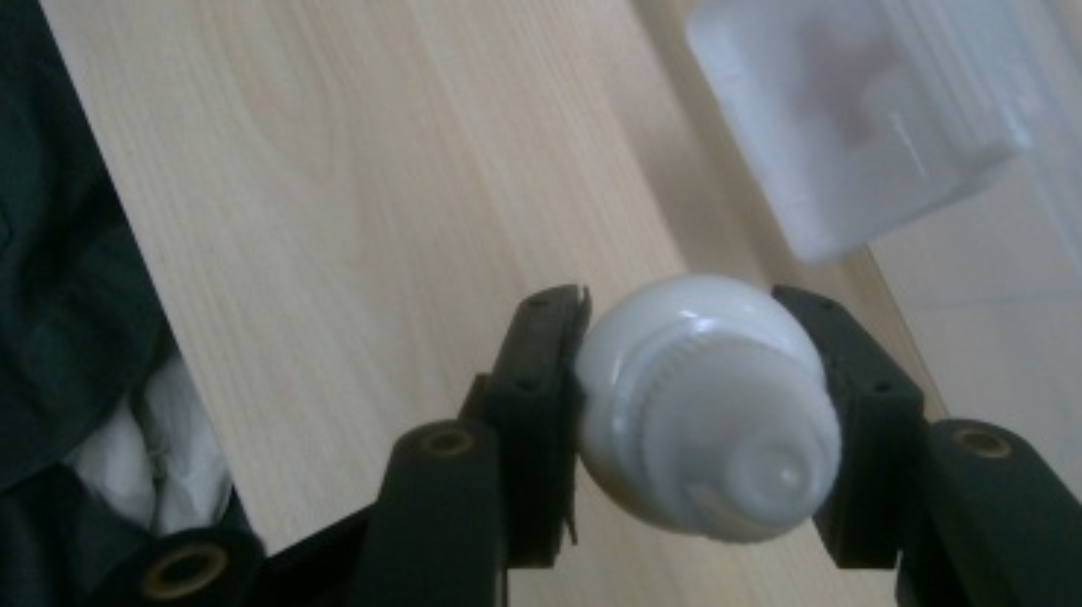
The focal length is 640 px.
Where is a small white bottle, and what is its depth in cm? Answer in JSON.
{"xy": [699, 394], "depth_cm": 7.0}
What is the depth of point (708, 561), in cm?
20.3
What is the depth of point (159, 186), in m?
0.206
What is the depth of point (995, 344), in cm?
20.8
